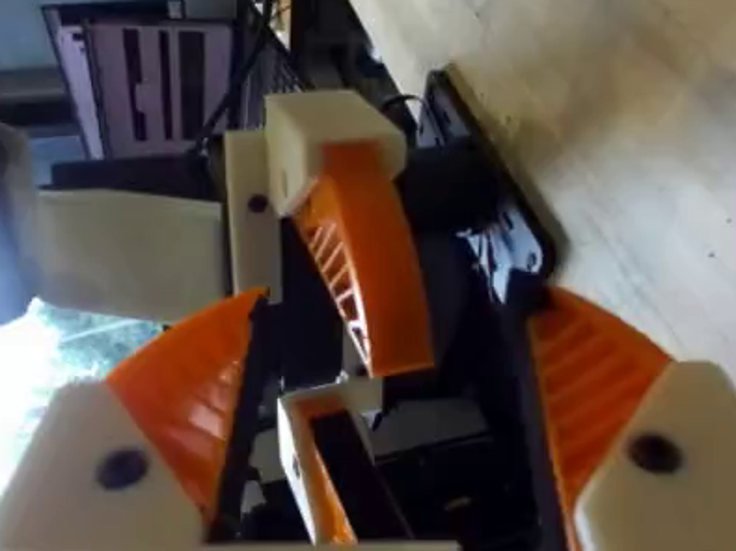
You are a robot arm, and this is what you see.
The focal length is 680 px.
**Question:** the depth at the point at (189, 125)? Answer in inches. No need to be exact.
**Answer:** 50 inches

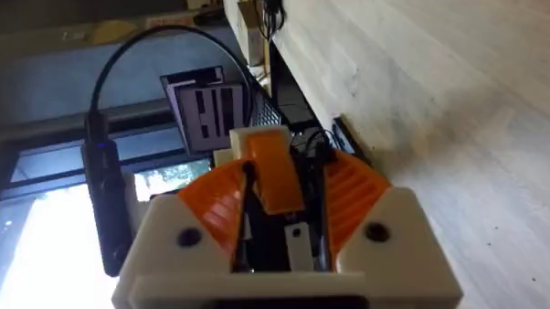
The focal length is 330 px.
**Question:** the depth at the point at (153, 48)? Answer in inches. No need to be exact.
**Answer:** 115 inches

